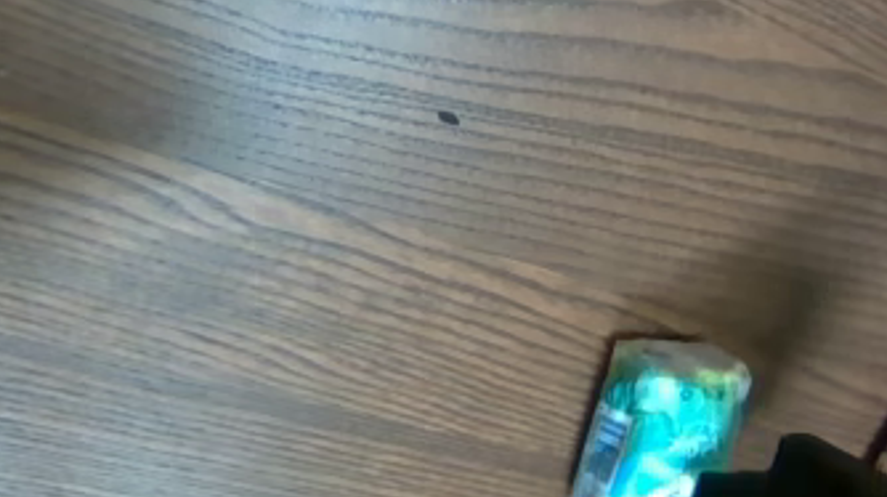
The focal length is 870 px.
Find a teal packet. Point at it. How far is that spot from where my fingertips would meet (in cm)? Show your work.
Where the fingertips would meet: pixel (335, 473), depth ≈ 9.5 cm
Teal packet: pixel (673, 392), depth ≈ 32.3 cm
Forward = object depth - fingertip depth = 32.3 - 9.5 = 22.8 cm
Right of the fingertips ≈ 12.5 cm
Down from the fingertips ≈ 5.1 cm
Straight-line distance = √(forward² + right² + down²) = √(22.8² + 12.5² + 5.1²) = 26.5 cm
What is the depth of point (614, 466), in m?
0.329
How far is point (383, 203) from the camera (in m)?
0.303
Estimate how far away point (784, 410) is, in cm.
38.3
